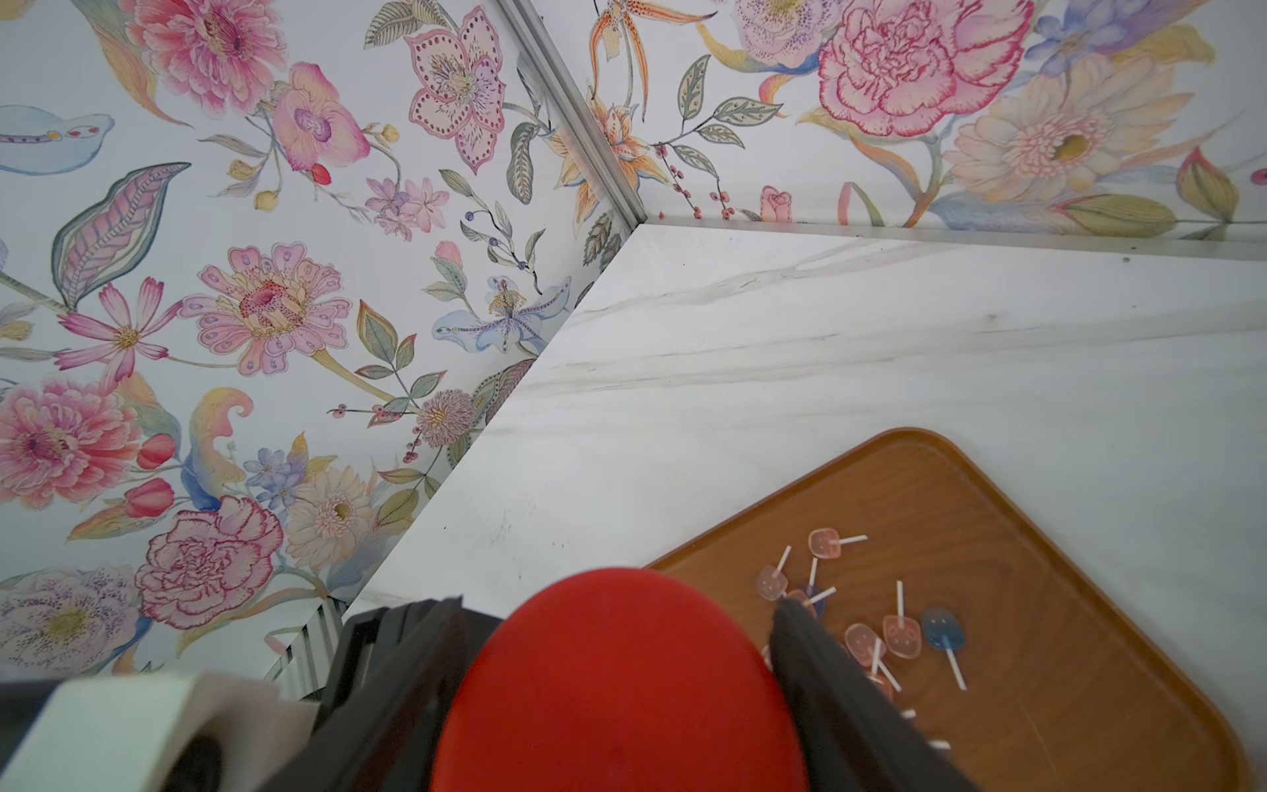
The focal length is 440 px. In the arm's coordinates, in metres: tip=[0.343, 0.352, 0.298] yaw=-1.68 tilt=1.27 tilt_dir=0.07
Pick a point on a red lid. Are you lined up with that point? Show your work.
Red lid: pixel (617, 692)
Spot straight below the gripper: (621, 632)
Offset right in the picture ≈ 0.004 m
Offset up in the picture ≈ -0.012 m
Picture right, in the arm's axes = (cos(yaw), sin(yaw)) = (cos(-1.68), sin(-1.68)) = (-0.109, -0.994)
Picture up, in the arm's axes = (-sin(yaw), cos(yaw)) = (0.994, -0.109)
Move = offset right * picture right + offset up * picture up = 0.004 * (-0.109, -0.994) + (-0.012) * (0.994, -0.109) = (-0.012, -0.003) m
Target = tip + move = (0.343, 0.352) + (-0.012, -0.003) = (0.331, 0.349) m
Length of the move = sqrt((-0.012)^2 + (-0.003)^2) = 0.012 m
Lined up (within 0.02 m)? 0.012 < 0.02, so yes
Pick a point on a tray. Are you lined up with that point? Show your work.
Tray: pixel (1029, 542)
Spot straight below the gripper: (621, 632)
Offset right in the picture ≈ 0.141 m
Offset up in the picture ≈ 0.096 m
Picture right, in the arm's axes = (cos(yaw), sin(yaw)) = (cos(-1.68), sin(-1.68)) = (-0.109, -0.994)
Picture up, in the arm's axes = (-sin(yaw), cos(yaw)) = (0.994, -0.109)
Move = offset right * picture right + offset up * picture up = 0.141 * (-0.109, -0.994) + 0.096 * (0.994, -0.109) = (0.080, -0.151) m
Target = tip + move = (0.343, 0.352) + (0.080, -0.151) = (0.423, 0.201) m
Length of the move = sqrt(0.080^2 + (-0.151)^2) = 0.171 m
Lined up (within 0.02 m)? 0.171 >= 0.02, so no
